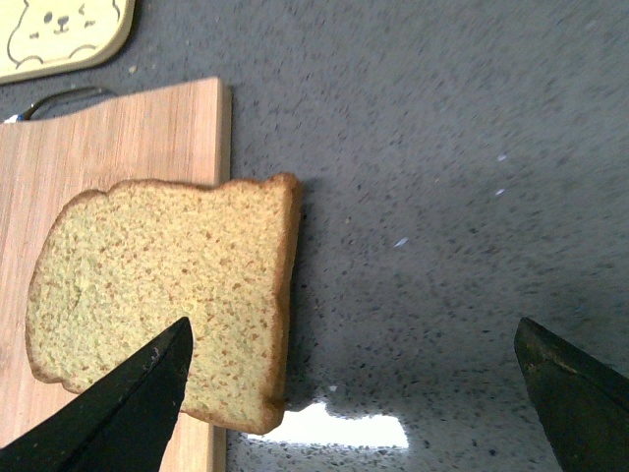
Checking: how far is the spot at 452,87 from the spot at 387,359? [centimetres] Answer in JSON.

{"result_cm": 13.9}

What's the range from the camera to the spot at 478,286? [centimetres] Answer in JSON.

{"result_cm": 17.3}

How far would I have to move to get from the spot at 188,110 to the spot at 389,228 in a straight line? [centimetres] Answer in JSON.

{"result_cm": 13.3}

the spot at 374,274 further than 10 cm from cam
Answer in JSON.

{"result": true}

Is the spot at 188,110 or is the spot at 387,359 the farther one from the camera? Answer in JSON.

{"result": "spot at 188,110"}

please estimate depth for the spot at 389,228
[centimetres] Answer in JSON.

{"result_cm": 19.0}

If I'm looking through this camera, how far away is the spot at 333,177? [centimetres] Answer in JSON.

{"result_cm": 20.5}

